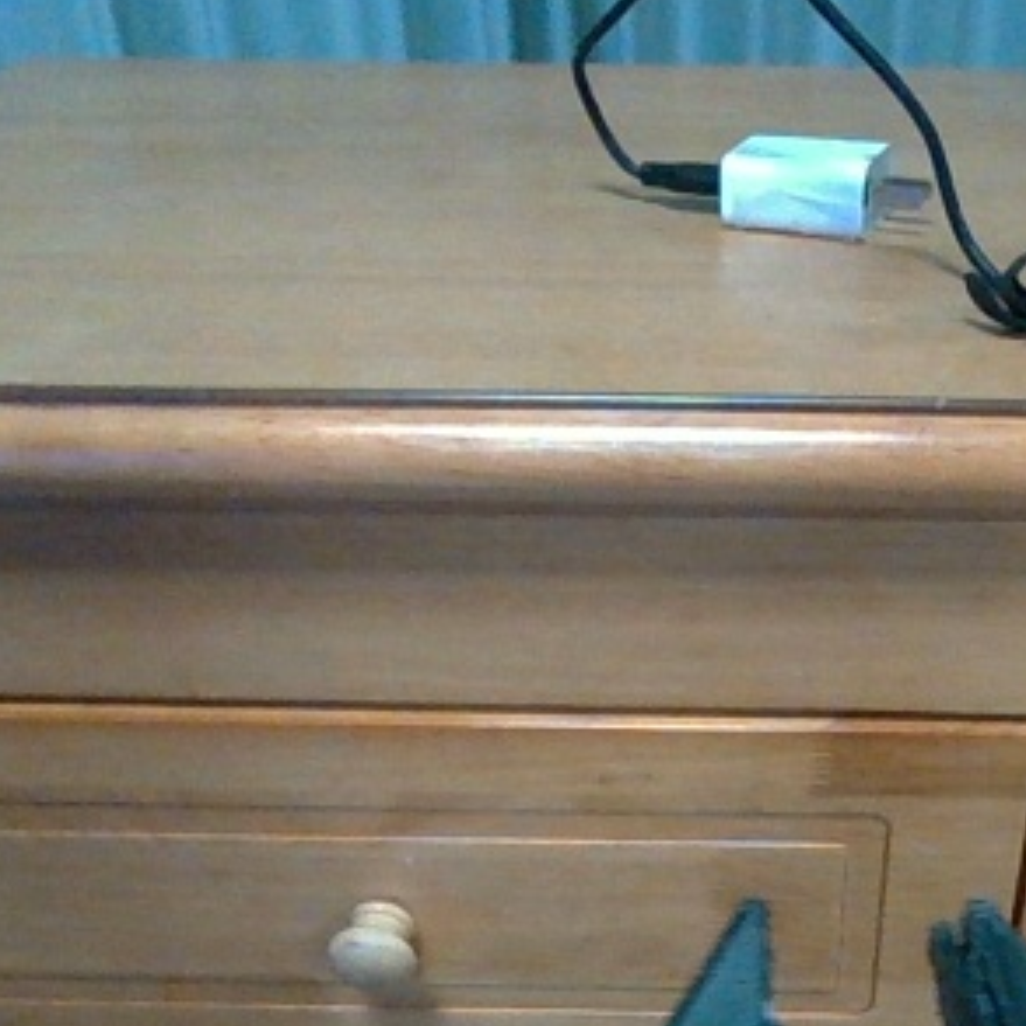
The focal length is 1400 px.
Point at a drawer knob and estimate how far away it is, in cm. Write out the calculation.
Pixel: (372, 954)
Edge pixels: (374, 901), (374, 989)
Size in the image = 989 - 901 = 88 px
Real size ≈ 2.5 cm
Distance = focal length · real size / size in the image = 1400 · 2.5 / 88 = 39.8 cm
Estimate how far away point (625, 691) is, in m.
0.378
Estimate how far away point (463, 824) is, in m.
0.402
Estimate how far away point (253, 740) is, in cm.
38.7
